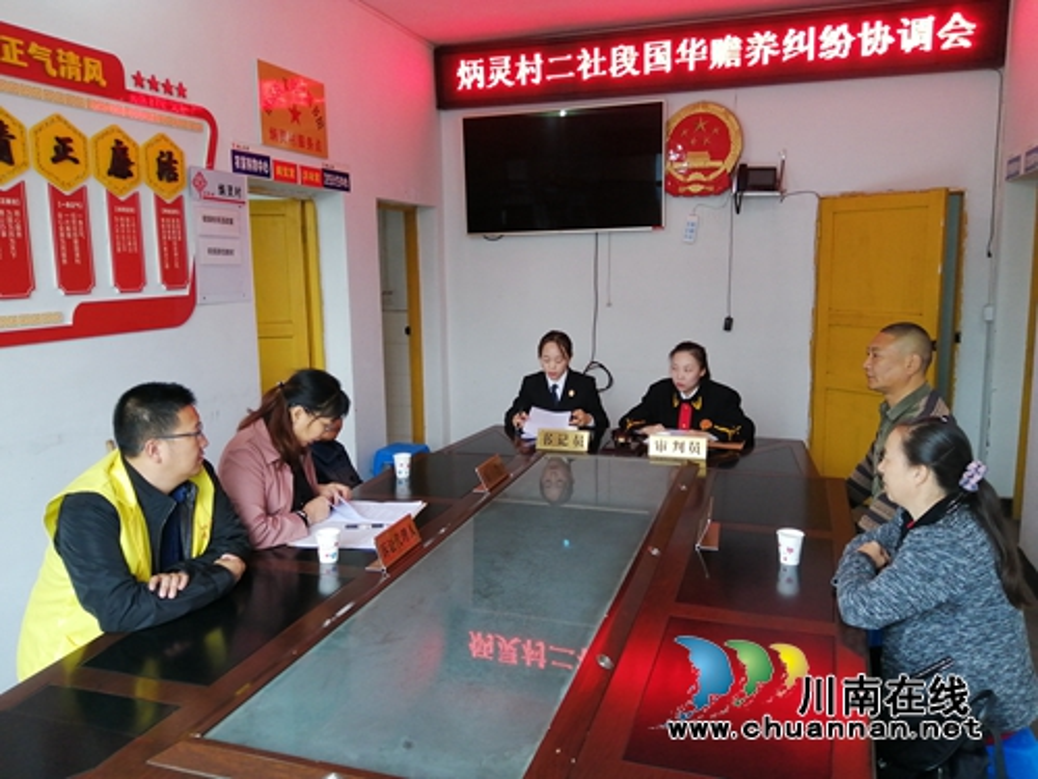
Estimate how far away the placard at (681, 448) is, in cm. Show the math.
Edge pixels: (647, 444), (707, 448)
True size ≈ 25.5 cm
Size in the image = √((707 - 647)² + (448 - 444)²) = 60 px
Focal length ≈ 780 px
Depth = focal length × true size / size in the image = 780 × 25.5 / 60 = 331.5 cm
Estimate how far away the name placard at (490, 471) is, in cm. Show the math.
Edge pixels: (475, 489), (505, 466)
True size ≈ 14.3 cm
Size in the image = √((505 - 475)² + (489 - 466)²) = 38 px
Depth = focal length × true size / size in the image = 780 × 14.3 / 38 = 293.5 cm
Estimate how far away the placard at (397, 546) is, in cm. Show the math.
Edge pixels: (367, 569), (417, 528)
True size ≈ 18.7 cm
Size in the image = √((417 - 367)² + (569 - 528)²) = 65 px
Depth = focal length × true size / size in the image = 780 × 18.7 / 65 = 224.4 cm
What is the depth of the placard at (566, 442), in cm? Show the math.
Edge pixels: (535, 438), (590, 441)
True size ≈ 24.3 cm
Size in the image = √((590 - 535)² + (441 - 438)²) = 55 px
Depth = focal length × true size / size in the image = 780 × 24.3 / 55 = 344.6 cm
